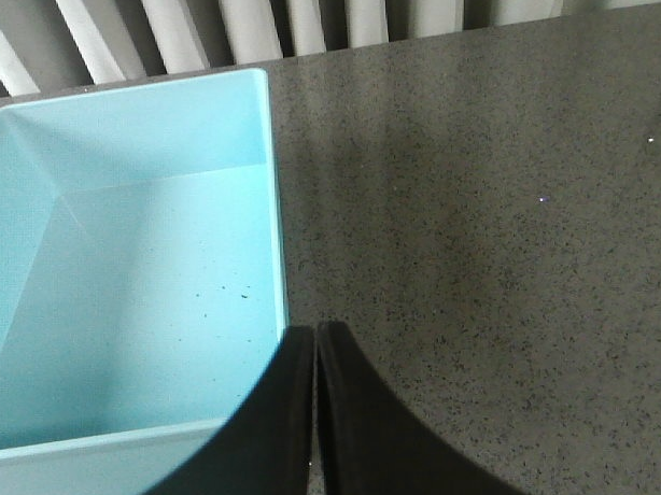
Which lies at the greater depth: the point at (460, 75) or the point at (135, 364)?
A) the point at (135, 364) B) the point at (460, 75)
B)
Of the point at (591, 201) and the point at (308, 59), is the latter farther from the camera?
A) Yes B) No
A)
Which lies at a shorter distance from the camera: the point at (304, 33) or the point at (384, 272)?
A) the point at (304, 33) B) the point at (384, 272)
B)
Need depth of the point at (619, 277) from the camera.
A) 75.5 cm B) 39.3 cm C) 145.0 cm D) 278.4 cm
B)
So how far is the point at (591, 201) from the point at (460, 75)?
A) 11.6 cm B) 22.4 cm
B)
